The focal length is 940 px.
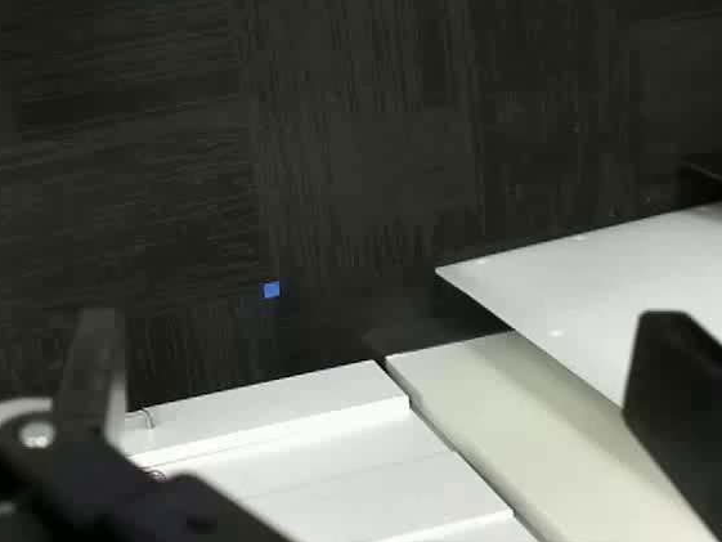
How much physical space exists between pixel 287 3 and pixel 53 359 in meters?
0.63

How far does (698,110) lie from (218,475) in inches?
38.51

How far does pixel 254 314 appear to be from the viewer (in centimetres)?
145.1

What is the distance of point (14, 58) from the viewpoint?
1.25 metres

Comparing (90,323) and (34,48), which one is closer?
(90,323)

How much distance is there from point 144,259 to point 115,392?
128.1 centimetres

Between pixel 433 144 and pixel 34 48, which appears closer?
pixel 34 48

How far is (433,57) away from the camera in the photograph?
1.44 meters

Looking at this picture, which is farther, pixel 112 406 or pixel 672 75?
pixel 672 75

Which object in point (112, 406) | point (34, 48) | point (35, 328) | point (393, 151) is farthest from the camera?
point (393, 151)

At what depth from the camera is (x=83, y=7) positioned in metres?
1.26

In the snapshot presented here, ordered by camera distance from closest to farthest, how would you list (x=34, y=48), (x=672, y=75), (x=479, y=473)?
(x=479, y=473)
(x=34, y=48)
(x=672, y=75)

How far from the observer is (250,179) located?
1398 millimetres

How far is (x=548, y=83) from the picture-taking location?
59.43 inches

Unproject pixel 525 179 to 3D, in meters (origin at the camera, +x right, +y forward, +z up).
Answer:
(0.250, 1.537, 0.144)

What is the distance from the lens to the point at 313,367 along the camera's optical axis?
1.50 metres

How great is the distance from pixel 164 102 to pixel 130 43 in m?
0.10

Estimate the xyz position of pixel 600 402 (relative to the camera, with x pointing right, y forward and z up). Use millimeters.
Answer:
(285, 1222, -159)

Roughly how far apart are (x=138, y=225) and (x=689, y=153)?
88.7 cm

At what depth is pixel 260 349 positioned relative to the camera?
1468mm

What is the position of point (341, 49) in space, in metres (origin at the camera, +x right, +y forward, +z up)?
(-0.031, 1.395, 0.326)

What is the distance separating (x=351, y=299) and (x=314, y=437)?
0.34 meters

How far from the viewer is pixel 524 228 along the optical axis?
1.56m
